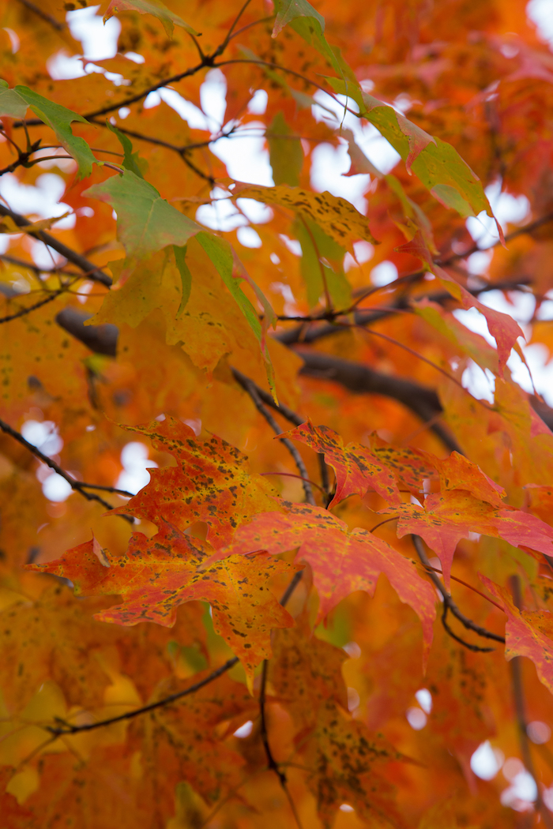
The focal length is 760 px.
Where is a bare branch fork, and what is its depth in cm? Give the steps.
Pixel: (453, 606)
Edge pixels: (411, 535), (485, 652)
Size in the image = √((485 − 411)² + (652 − 535)²) = 138 px
Actual size ≈ 5.7 cm
Distance = focal length × actual size ÷ size in the image = 760 × 5.7 ÷ 138 = 31.4 cm
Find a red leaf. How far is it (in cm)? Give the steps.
Pixel: (178, 584)
Edge pixels: (31, 564), (292, 619)
Size in the image = √((292 − 31)² + (619 − 564)²) = 267 px
Actual size ≈ 9.1 cm
Distance = focal length × actual size ÷ size in the image = 760 × 9.1 ÷ 267 = 25.9 cm
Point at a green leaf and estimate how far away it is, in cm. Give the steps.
Pixel: (423, 154)
Edge pixels: (329, 78), (501, 234)
Size in the image = √((501 − 329)² + (234 − 78)²) = 232 px
Actual size ≈ 9.1 cm
Distance = focal length × actual size ÷ size in the image = 760 × 9.1 ÷ 232 = 29.8 cm
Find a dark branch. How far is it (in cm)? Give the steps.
Pixel: (171, 697)
Edge pixels: (54, 734), (300, 580)
Size in the image = √((300 − 54)² + (734 − 580)²) = 290 px
Actual size ≈ 13.0 cm
Distance = focal length × actual size ÷ size in the image = 760 × 13.0 ÷ 290 = 34.1 cm
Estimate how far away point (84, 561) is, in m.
0.265
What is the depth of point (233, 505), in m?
0.278
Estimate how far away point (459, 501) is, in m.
0.275
